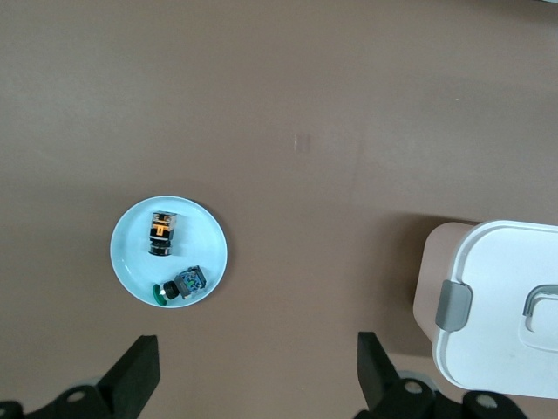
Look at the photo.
The camera is separated from point x=98, y=143 by 526mm.
The distance separating point x=460, y=154 and point x=490, y=154 is roughly 52mm.
Relative to the camera, point x=460, y=154 sits at a depth of 558mm.
The real-world distance between point x=292, y=17 and point x=98, y=143 is approximately 360mm.
Point x=490, y=154 has a depth from the camera of 561mm.
The camera sees point x=267, y=54 at a depth of 520mm.
